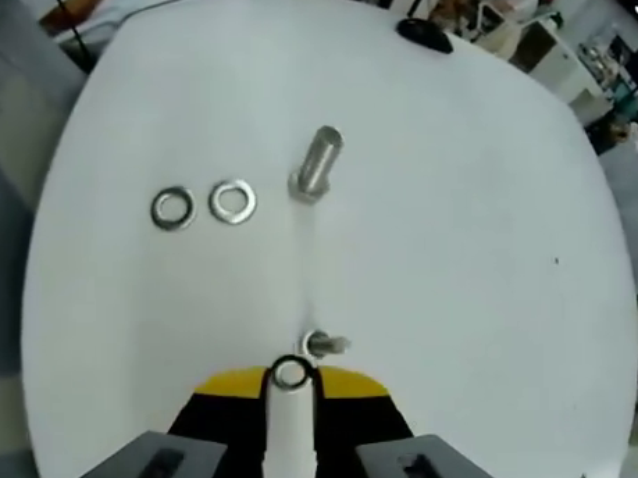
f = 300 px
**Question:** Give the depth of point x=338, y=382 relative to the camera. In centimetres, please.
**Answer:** 9.4 cm

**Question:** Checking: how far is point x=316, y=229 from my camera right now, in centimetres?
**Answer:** 22.3 cm

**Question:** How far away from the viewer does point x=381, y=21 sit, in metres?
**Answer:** 0.383 m

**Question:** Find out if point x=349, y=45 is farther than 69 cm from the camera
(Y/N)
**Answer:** N

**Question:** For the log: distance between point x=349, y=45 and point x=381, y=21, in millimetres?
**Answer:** 135 mm

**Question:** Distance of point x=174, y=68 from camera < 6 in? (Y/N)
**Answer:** N

